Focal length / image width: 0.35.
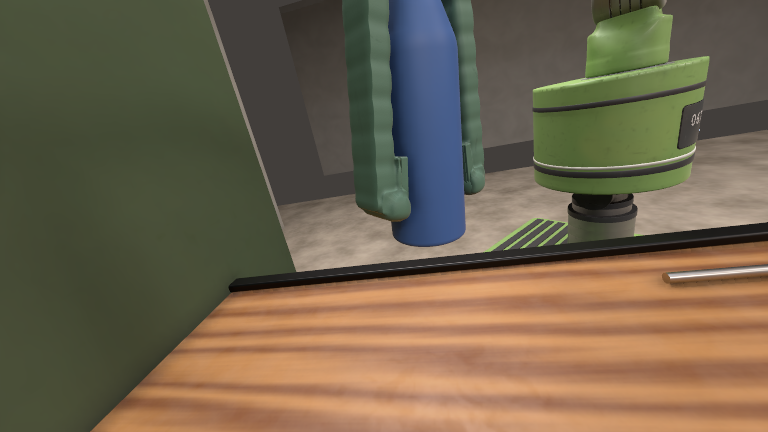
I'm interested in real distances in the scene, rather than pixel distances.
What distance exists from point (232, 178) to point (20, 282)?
402 millimetres

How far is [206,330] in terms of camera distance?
0.52 metres

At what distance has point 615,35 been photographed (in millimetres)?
645

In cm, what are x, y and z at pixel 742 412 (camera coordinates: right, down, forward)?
(31.4, 17.2, 25.4)

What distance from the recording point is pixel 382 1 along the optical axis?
164mm

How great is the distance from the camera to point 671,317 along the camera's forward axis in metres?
0.36

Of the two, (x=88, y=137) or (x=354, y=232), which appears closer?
(x=88, y=137)

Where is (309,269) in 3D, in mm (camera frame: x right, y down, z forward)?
(-612, 440, 2379)

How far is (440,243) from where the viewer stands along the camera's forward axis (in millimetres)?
213

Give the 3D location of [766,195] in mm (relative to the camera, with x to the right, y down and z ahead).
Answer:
(2737, -147, 2071)

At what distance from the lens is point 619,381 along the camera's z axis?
29.9 centimetres

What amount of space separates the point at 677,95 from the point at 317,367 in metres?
0.84

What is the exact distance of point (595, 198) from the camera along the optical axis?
2.573 ft

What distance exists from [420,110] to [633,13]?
30.69 inches

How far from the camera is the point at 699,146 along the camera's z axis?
3.36m

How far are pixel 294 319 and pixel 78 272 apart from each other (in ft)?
0.96

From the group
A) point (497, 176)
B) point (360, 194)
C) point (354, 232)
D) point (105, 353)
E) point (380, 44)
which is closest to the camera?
point (380, 44)

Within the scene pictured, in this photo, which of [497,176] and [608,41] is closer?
[608,41]

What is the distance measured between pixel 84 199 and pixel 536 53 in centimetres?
636.7

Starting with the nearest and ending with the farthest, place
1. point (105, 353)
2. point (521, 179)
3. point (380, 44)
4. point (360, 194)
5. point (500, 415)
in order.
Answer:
point (380, 44) → point (360, 194) → point (500, 415) → point (105, 353) → point (521, 179)

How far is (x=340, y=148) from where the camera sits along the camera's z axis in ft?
20.43

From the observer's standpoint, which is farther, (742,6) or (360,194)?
(742,6)

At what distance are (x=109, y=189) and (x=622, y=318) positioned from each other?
0.73 meters
